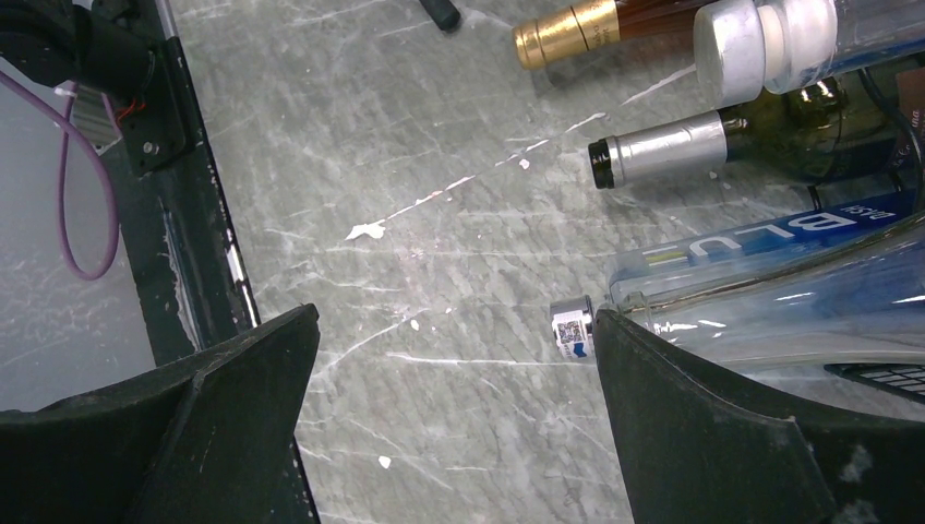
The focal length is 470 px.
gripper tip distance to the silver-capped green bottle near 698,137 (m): 0.178
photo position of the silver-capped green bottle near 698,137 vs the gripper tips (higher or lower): higher
